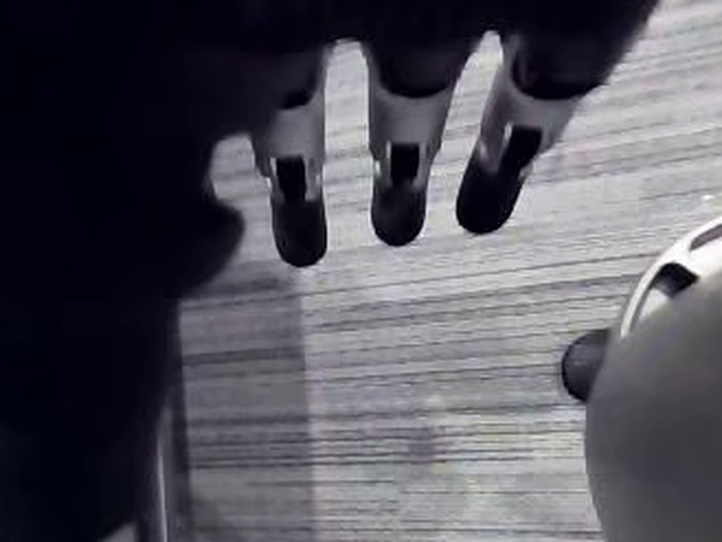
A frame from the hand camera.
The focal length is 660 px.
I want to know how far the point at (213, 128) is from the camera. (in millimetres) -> The estimated depth of the point at (213, 128) from the camera is 63 millimetres.
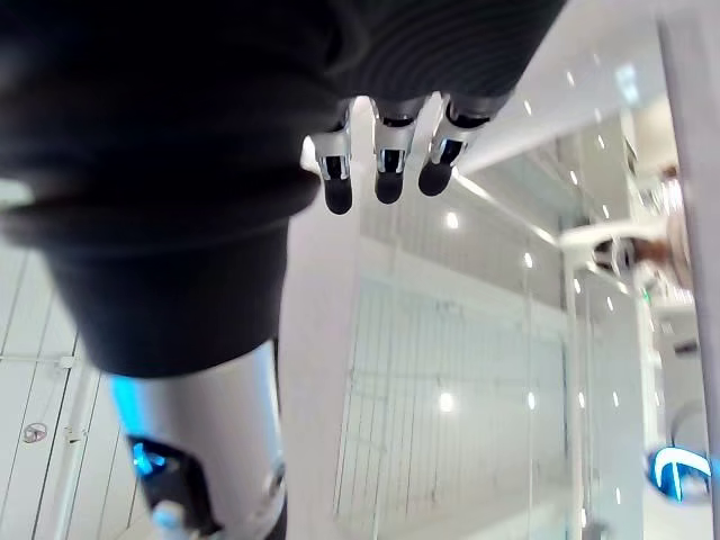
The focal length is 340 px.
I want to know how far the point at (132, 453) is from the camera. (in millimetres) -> The estimated depth of the point at (132, 453) from the camera is 85 millimetres.
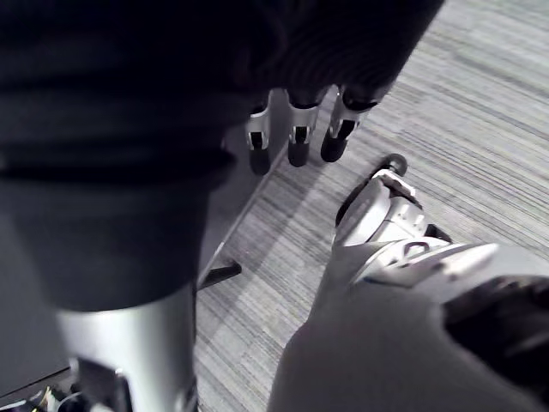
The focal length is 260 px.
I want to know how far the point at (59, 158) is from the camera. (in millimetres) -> The estimated depth of the point at (59, 158) from the camera is 55 millimetres.
